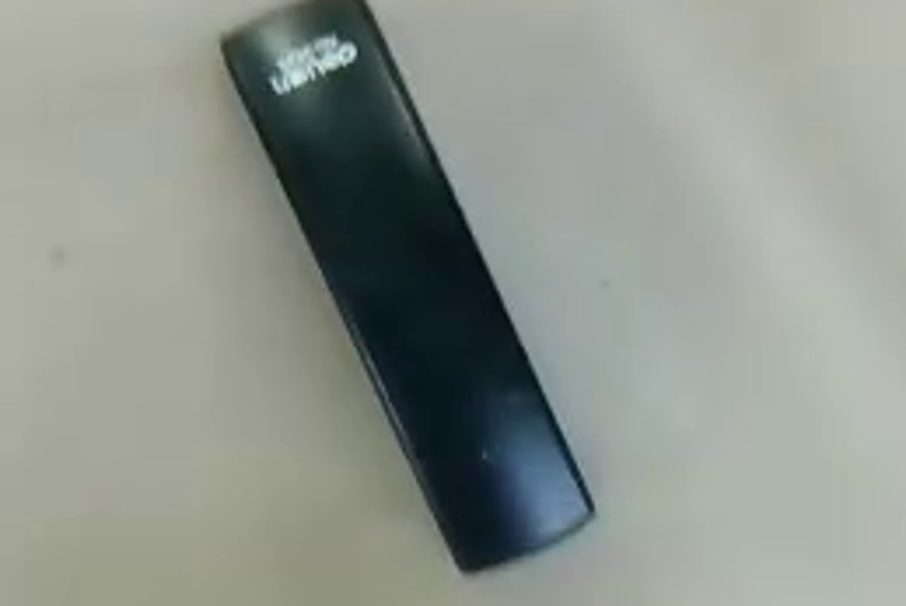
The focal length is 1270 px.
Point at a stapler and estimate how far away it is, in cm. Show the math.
Location: (404, 281)
Opposite edges: (341, 311), (477, 247)
Apparent span = √((477 - 341)² + (311 - 247)²) = 150 px
True span ≈ 3.1 cm
Depth = focal length · true span / apparent span = 1270 · 3.1 / 150 = 26.2 cm
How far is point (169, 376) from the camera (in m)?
0.27
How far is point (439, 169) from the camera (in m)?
0.26
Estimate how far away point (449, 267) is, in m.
0.26
